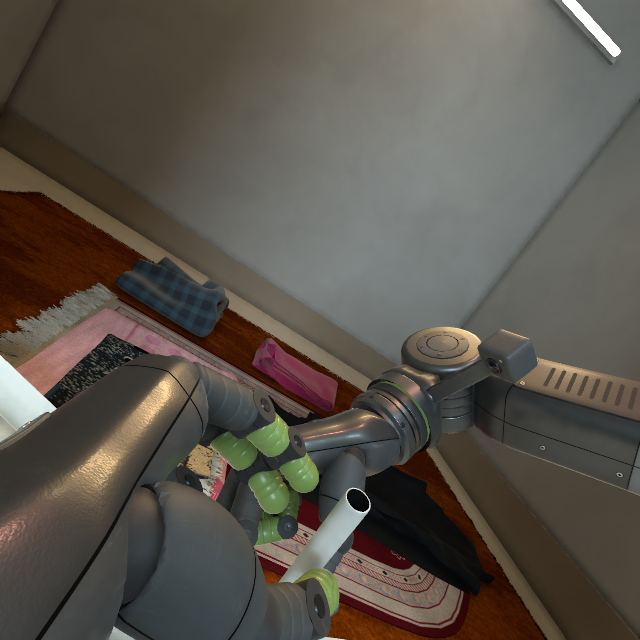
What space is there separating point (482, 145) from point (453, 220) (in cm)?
36.2

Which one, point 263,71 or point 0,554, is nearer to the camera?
point 0,554

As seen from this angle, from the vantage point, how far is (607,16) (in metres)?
1.916

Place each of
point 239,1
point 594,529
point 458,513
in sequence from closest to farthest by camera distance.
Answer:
point 594,529 < point 458,513 < point 239,1

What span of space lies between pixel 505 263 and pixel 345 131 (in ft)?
3.426

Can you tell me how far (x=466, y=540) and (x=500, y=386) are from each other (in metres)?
1.055

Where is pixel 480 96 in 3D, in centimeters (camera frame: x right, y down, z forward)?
(73.4, -102.2, 194.3)

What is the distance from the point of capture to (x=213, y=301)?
4.112 feet

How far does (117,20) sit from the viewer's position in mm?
1692

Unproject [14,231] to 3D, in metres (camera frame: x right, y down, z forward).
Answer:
(-0.806, -0.233, 1.120)

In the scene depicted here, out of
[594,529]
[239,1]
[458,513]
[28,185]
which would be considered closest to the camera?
[594,529]

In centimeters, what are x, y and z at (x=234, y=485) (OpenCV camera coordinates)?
(-5.2, 10.1, 25.8)

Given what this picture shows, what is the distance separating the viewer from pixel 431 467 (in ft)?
5.167

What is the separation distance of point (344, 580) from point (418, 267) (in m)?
1.639

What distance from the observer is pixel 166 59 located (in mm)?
1750

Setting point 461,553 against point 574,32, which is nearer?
point 461,553

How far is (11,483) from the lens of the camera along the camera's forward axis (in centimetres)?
7.0

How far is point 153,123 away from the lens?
1.808 m

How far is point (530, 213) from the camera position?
2.128m

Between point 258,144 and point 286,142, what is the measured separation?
0.409 feet

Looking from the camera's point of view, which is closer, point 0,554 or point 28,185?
point 0,554

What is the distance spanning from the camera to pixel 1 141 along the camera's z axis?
1747 mm

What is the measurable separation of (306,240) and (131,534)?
6.526 ft
